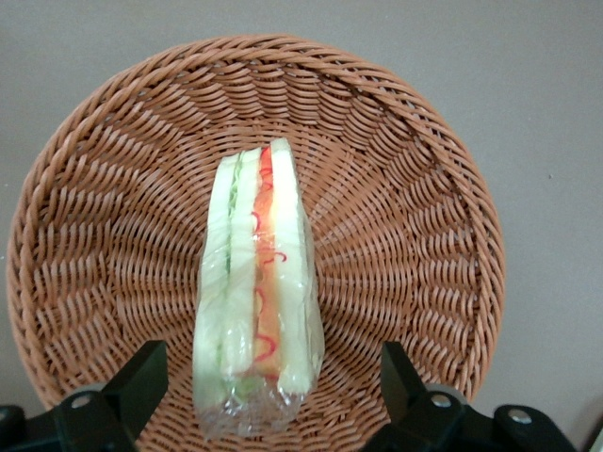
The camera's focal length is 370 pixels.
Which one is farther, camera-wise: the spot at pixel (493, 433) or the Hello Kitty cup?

I can't spot any Hello Kitty cup.

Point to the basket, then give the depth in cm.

(414, 217), 25 cm

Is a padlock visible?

no

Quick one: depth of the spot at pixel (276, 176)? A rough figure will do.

20 cm

